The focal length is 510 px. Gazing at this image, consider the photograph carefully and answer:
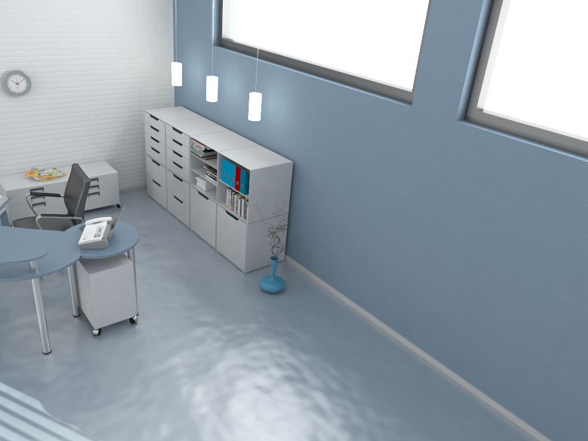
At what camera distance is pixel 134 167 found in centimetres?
682

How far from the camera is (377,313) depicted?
4.68m

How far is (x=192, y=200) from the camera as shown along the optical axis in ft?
19.1

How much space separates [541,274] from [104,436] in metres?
3.09

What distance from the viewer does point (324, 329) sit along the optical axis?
4573 mm

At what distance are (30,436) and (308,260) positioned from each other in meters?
2.91

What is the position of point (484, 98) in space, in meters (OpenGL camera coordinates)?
(1.34, 0.86, -3.58)

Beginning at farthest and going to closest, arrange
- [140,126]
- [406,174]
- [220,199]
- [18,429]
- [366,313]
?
[140,126], [220,199], [366,313], [406,174], [18,429]

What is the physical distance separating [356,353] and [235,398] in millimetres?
1133

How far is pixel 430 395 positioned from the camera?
3.95 m

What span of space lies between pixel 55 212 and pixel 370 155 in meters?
3.78

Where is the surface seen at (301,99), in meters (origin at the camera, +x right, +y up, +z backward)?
(0.07, 1.15, -4.84)

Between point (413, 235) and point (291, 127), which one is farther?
point (291, 127)

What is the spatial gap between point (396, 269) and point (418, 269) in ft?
0.77

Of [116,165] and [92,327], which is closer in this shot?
[92,327]

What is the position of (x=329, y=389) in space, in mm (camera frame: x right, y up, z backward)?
(272, -1298, -3923)

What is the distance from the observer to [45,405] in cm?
355

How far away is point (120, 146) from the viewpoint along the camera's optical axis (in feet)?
21.6

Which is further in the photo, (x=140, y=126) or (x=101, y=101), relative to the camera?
(x=140, y=126)

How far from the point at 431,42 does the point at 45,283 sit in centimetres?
401

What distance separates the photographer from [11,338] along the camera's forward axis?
4116 mm

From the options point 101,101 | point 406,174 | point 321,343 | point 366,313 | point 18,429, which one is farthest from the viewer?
point 101,101

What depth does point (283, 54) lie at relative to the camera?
5.09 metres
